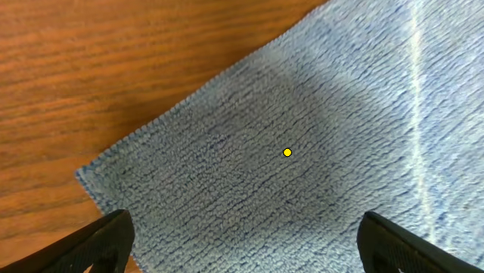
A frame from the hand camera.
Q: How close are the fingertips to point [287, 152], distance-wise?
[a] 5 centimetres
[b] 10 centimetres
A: a
